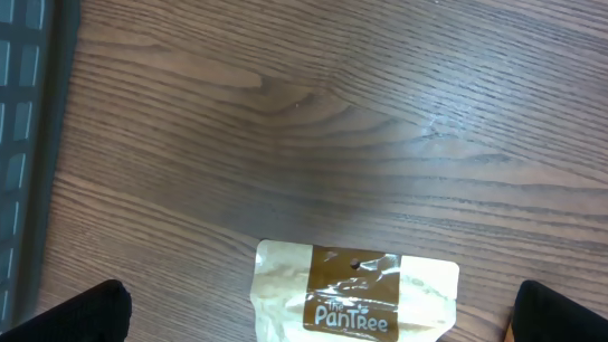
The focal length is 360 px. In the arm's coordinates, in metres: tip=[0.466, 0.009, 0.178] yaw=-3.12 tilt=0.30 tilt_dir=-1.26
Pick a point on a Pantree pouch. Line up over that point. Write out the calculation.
Pantree pouch: pixel (354, 306)
Spot straight below the gripper: (336, 178)
Error right in the picture ≈ 0.017 m
Error up in the picture ≈ -0.093 m
Picture right, in the arm's axes = (cos(yaw), sin(yaw)) = (cos(-3.12), sin(-3.12)) = (-1.000, -0.022)
Picture up, in the arm's axes = (-sin(yaw), cos(yaw)) = (0.022, -1.000)
Move = error right × picture right + error up × picture up = 0.017 × (-1.000, -0.022) + (-0.093) × (0.022, -1.000) = (-0.019, 0.093) m
Target = tip + move = (0.466, 0.009) + (-0.019, 0.093) = (0.447, 0.102) m
Distance to move = √((-0.019)² + 0.093²) = 0.095 m
Lined up to begin with (within 0.02 m)? 0.095 ≥ 0.02, so no
